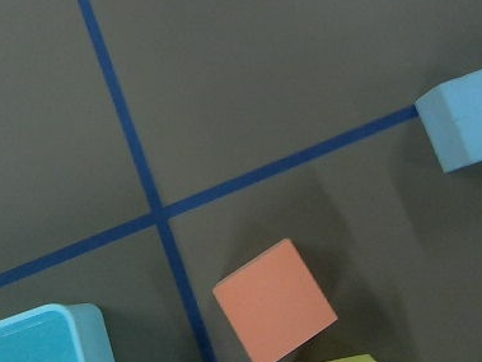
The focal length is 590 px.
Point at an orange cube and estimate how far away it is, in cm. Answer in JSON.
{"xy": [274, 304], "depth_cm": 39.7}
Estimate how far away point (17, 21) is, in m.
0.511
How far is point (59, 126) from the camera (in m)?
0.490
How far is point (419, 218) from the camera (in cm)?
46.0
